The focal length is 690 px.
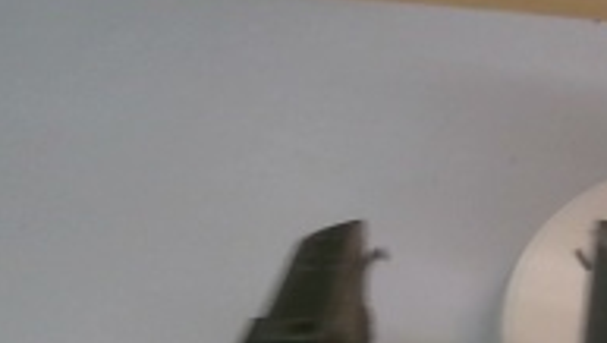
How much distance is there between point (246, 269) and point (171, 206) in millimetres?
46

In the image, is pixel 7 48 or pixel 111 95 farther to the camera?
pixel 7 48

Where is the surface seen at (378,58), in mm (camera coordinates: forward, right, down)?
(296, 33, -48)

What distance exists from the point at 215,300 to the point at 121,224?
55 millimetres

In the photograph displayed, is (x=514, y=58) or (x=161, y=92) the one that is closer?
(x=514, y=58)

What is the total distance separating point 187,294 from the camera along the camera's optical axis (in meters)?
0.220

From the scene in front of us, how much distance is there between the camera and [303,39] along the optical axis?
319mm

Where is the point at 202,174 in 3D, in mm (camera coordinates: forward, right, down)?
(263, -36, 2)

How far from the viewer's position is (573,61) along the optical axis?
268 mm

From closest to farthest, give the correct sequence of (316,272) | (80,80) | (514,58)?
1. (316,272)
2. (514,58)
3. (80,80)

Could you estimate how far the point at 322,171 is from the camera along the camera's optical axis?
0.250 meters

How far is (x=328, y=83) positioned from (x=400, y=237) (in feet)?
0.311

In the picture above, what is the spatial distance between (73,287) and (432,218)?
0.389 ft

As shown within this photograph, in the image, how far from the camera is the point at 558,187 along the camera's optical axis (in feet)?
0.716

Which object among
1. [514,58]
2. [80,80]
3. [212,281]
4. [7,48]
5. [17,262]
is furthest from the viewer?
[7,48]

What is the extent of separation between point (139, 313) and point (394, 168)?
0.097 m

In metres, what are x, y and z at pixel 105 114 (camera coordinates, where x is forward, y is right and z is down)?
(0.306, -0.081, -0.023)

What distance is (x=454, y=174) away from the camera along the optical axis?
0.234m

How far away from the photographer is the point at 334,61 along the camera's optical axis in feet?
0.988

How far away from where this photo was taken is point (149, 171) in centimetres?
27.1

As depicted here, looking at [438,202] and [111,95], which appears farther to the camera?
[111,95]

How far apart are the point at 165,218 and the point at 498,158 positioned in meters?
0.118

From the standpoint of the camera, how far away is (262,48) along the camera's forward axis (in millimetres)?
320
